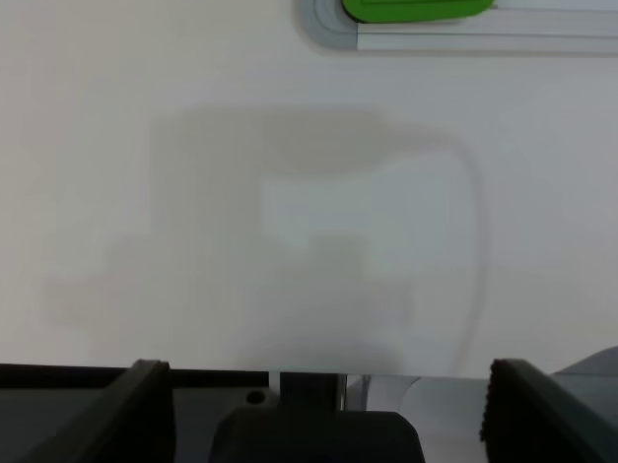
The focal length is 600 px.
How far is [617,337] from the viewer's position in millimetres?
327

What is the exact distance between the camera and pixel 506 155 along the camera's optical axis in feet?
0.938

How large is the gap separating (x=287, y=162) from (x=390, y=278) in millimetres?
83

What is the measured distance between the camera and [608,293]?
1.036ft

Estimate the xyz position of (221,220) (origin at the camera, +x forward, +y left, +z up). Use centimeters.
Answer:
(30.4, 4.4, 0.6)

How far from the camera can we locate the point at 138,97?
0.280m

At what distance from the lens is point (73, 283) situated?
0.321 metres

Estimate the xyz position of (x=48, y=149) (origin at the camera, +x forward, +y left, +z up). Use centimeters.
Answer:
(29.1, 12.6, 4.0)

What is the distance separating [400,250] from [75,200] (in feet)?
0.545

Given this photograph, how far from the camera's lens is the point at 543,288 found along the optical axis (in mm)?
316

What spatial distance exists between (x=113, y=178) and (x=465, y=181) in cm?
17.2

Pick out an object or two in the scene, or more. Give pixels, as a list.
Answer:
- eraser (417, 6)

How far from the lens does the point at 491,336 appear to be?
0.327m

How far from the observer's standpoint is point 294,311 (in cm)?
32.5

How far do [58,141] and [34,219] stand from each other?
4.5cm
